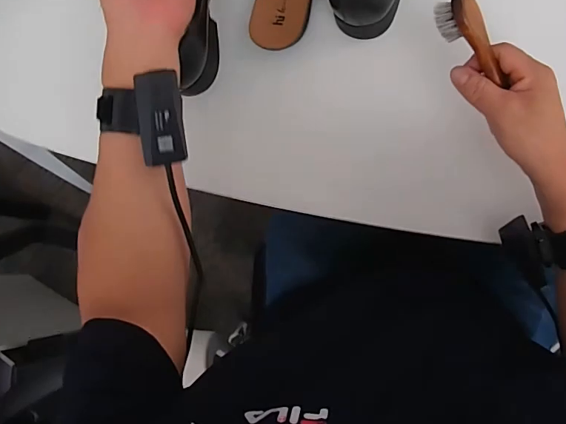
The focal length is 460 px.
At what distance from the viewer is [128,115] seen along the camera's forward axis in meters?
0.338

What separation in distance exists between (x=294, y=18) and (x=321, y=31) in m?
0.035

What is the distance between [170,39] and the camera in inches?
14.17

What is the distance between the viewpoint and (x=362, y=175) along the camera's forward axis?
45.0 cm

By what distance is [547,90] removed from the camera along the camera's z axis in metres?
0.322

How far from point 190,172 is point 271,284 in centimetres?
26.9

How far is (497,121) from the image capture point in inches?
13.27

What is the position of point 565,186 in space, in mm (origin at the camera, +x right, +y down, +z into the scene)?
(233, -11, 326)

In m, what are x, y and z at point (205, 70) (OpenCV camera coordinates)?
(-0.084, -0.147, 0.461)

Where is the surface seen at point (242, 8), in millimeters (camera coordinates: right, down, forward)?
(-52, -237, 497)

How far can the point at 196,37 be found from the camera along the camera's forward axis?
42.2 cm

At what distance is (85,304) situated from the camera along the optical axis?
36.0 centimetres

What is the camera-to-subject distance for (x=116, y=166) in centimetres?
34.5

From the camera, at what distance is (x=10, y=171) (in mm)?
1428
